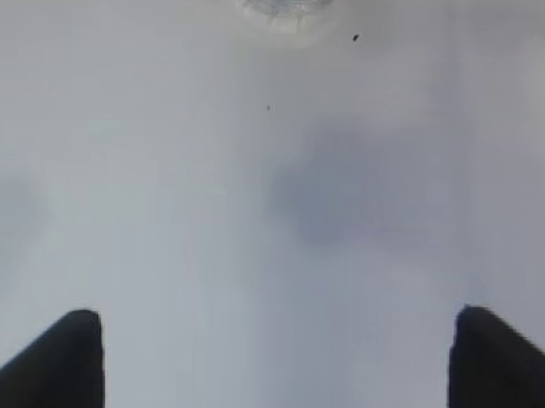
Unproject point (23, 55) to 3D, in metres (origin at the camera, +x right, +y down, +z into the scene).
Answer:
(-0.131, -0.078, 0.352)

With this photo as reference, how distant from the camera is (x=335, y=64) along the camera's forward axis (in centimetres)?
37.5

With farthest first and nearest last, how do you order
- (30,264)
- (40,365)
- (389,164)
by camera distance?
1. (389,164)
2. (30,264)
3. (40,365)

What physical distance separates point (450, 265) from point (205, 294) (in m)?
0.130

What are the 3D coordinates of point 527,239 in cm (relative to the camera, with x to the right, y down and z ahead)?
(13.9, 1.9, 37.0)

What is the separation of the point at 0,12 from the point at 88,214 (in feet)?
0.393

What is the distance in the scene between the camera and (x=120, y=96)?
1.163 ft

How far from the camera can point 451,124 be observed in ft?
1.238

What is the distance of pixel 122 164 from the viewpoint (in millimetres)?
347

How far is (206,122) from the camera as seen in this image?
1.174ft

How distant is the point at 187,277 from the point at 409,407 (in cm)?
12.8

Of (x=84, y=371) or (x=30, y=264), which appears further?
(x=30, y=264)

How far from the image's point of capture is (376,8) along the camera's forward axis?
385 millimetres

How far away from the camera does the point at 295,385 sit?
33.6 centimetres

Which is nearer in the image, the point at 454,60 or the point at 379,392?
the point at 379,392

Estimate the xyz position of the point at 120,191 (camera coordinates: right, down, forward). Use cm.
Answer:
(-7.8, -0.6, 34.4)

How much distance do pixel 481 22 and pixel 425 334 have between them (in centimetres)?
18.4

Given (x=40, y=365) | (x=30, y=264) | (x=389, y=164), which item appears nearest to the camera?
(x=40, y=365)

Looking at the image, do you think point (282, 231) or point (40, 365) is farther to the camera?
point (282, 231)

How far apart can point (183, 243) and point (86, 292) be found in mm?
53

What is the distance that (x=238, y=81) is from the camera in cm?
36.5

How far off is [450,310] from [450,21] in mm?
166

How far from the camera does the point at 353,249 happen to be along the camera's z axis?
35.5 cm
